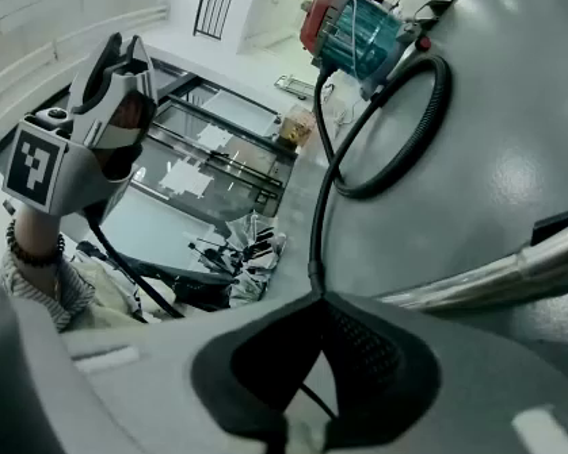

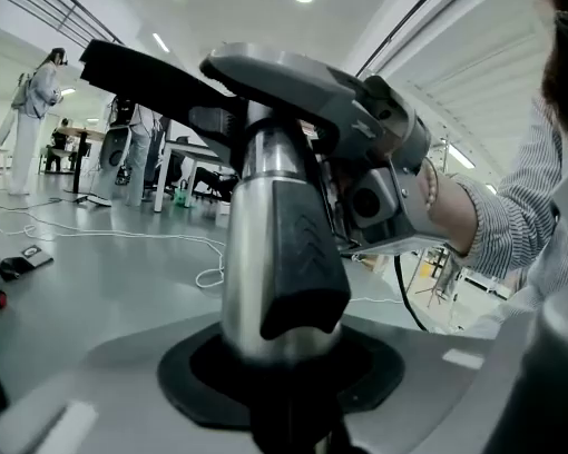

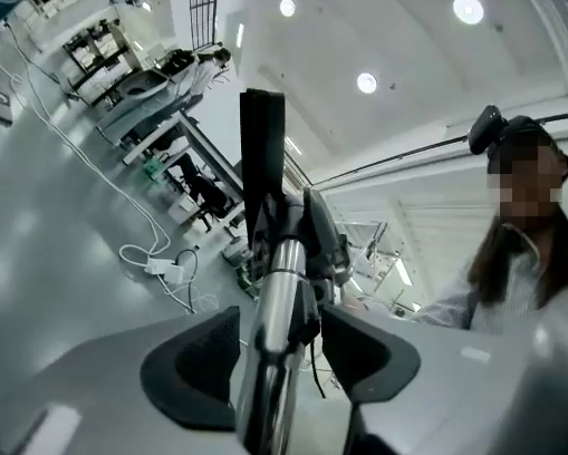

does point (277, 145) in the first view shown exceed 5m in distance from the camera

nope

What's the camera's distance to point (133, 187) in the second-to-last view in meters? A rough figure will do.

1.3m

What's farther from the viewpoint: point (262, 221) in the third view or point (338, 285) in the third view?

point (338, 285) in the third view

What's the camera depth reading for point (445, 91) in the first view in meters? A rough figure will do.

0.3m

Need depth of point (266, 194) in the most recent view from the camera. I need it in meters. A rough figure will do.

0.2m

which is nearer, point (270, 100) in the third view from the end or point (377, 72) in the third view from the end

point (377, 72) in the third view from the end

